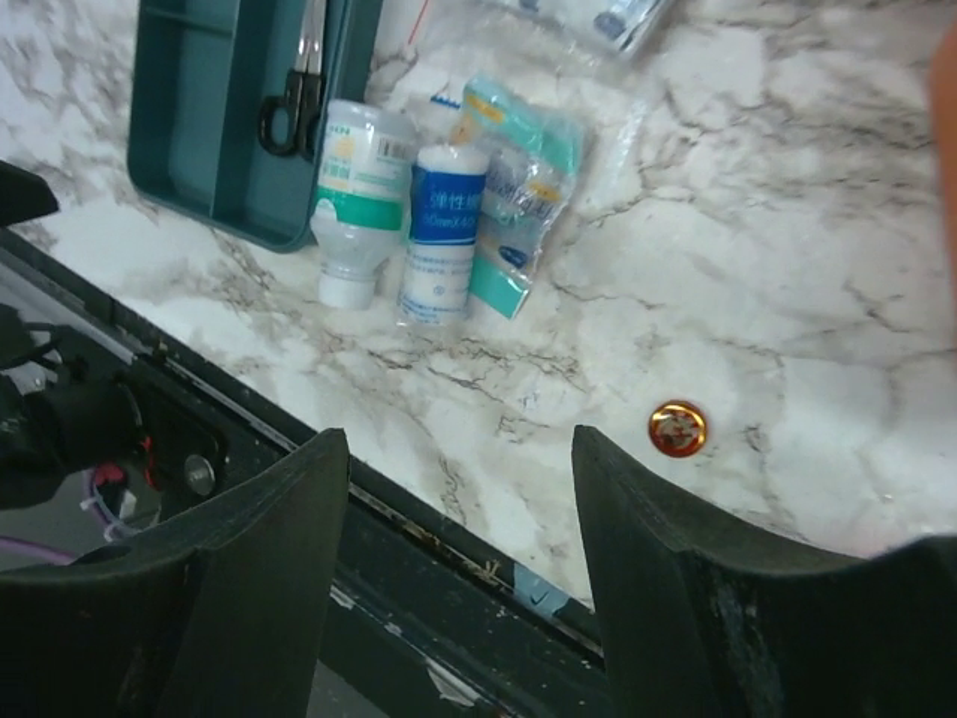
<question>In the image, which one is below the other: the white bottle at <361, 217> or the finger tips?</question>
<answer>The finger tips</answer>
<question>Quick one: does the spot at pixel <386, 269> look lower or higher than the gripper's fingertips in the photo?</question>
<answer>Higher</answer>
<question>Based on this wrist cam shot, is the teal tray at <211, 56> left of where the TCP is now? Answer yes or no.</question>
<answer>Yes</answer>
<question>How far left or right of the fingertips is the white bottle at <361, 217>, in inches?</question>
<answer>Left by 2.0 in</answer>
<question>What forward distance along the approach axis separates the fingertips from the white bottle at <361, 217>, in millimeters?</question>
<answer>About 155 mm</answer>
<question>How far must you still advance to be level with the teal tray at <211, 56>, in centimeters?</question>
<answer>About 29.4 cm</answer>
